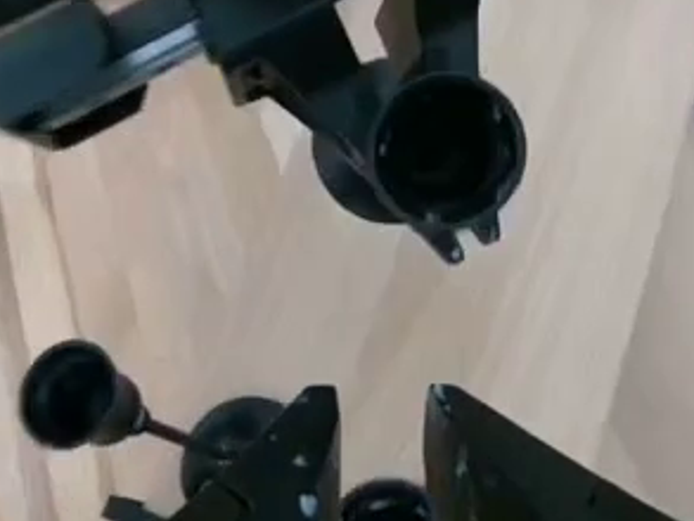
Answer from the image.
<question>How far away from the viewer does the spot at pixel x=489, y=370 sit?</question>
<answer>The spot at pixel x=489, y=370 sits about 370 millimetres away.</answer>
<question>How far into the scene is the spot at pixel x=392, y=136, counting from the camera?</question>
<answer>It's roughly 170 millimetres from the lens.</answer>
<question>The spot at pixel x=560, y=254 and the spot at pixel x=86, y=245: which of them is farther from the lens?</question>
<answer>The spot at pixel x=86, y=245, by depth.</answer>
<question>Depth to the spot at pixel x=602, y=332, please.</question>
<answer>It's 368 millimetres away.</answer>
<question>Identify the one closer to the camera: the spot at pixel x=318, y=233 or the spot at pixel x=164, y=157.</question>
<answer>The spot at pixel x=318, y=233 is in front.</answer>
